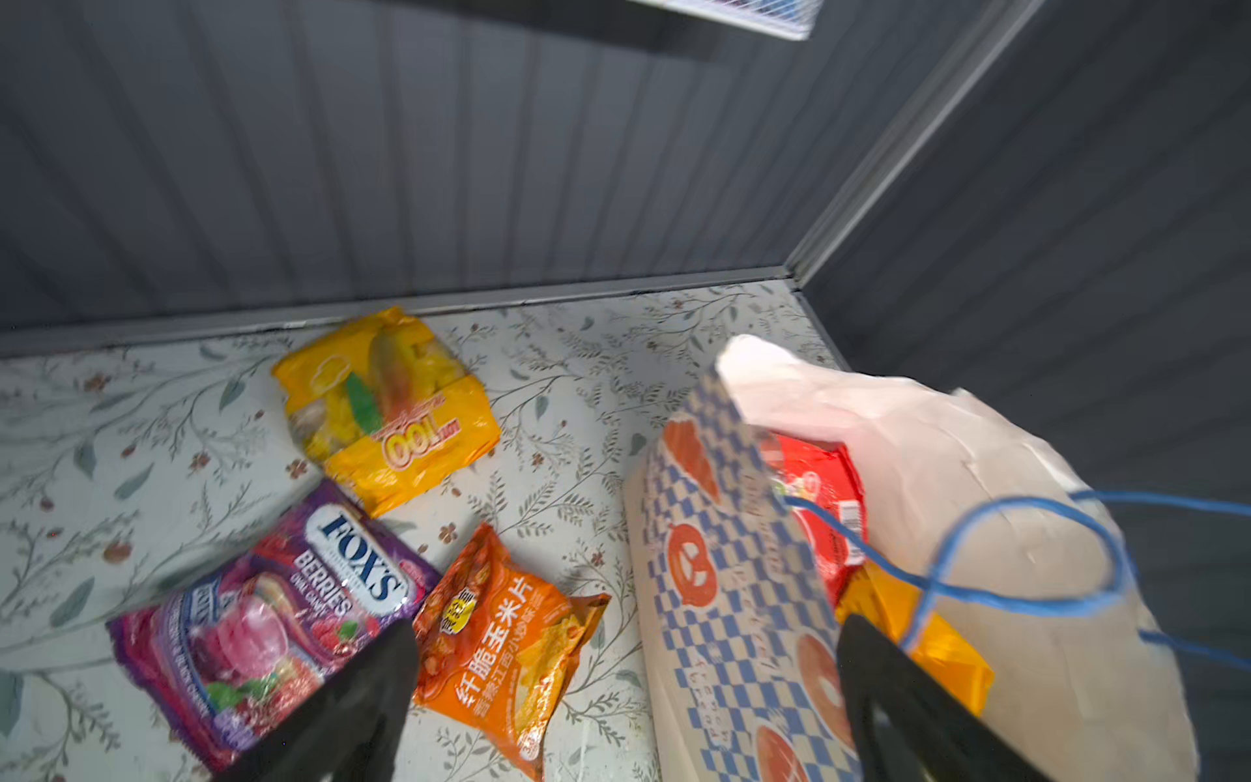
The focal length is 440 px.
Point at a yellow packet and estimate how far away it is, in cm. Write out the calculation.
Location: (388, 411)
Opposite edges: (337, 329), (433, 485)
Apparent size = √((433 − 337)² + (485 − 329)²) = 183 px
Actual size ≈ 16.0 cm
Distance = focal length × actual size / apparent size = 440 × 16.0 / 183 = 38.5 cm
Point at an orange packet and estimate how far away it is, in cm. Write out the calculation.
Location: (502, 631)
Opposite edges: (426, 601), (567, 685)
Apparent size = √((567 − 426)² + (685 − 601)²) = 164 px
Actual size ≈ 13.0 cm
Distance = focal length × actual size / apparent size = 440 × 13.0 / 164 = 34.9 cm
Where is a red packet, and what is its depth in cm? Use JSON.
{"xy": [814, 474], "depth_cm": 34.6}
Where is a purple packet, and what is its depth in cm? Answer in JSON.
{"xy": [228, 653], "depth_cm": 29.4}
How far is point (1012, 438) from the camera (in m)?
0.28
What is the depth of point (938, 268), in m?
0.63
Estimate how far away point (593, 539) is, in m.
0.45
